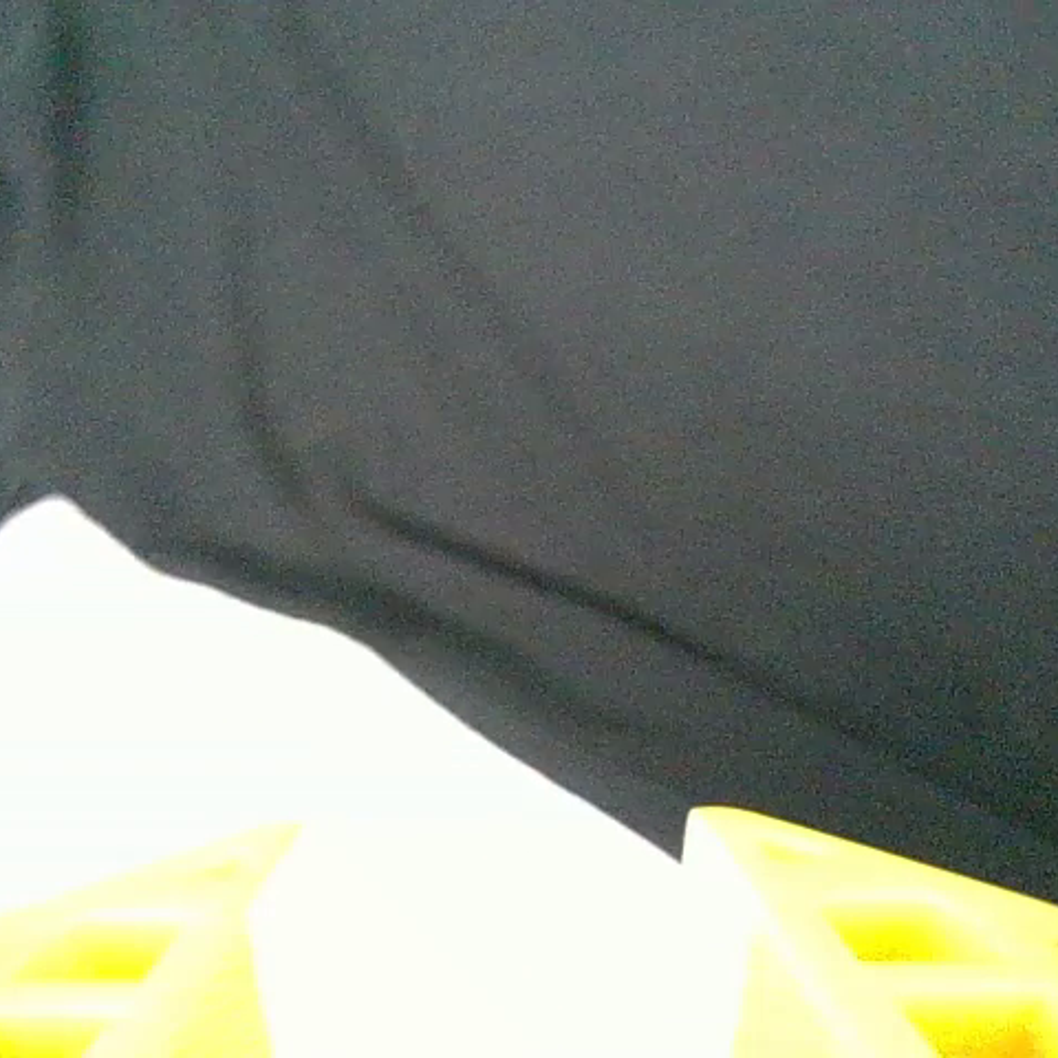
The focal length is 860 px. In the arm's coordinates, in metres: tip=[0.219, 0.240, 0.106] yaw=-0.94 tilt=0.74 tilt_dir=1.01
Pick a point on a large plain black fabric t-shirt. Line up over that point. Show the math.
Large plain black fabric t-shirt: pixel (691, 373)
Going straight down, the gripper lands at: (637, 799)
Error right in the picture ≈ 0.016 m
Error up in the picture ≈ 0.090 m
Picture right, in the arm's axes = (cos(yaw), sin(yaw)) = (cos(-0.94), sin(-0.94)) = (0.590, -0.808)
Picture up, in the arm's axes = (-sin(yaw), cos(yaw)) = (0.808, 0.590)
Move = error right * picture right + error up * picture up = 0.016 * (0.590, -0.808) + 0.090 * (0.808, 0.590) = (0.082, 0.040) m
Goal = tip + move = (0.219, 0.240) + (0.082, 0.040) = (0.301, 0.280) m
Distance to move = sqrt(0.082^2 + 0.040^2) = 0.091 m
Lined up before moving (within 0.02 m)? 0.091 >= 0.02, so no
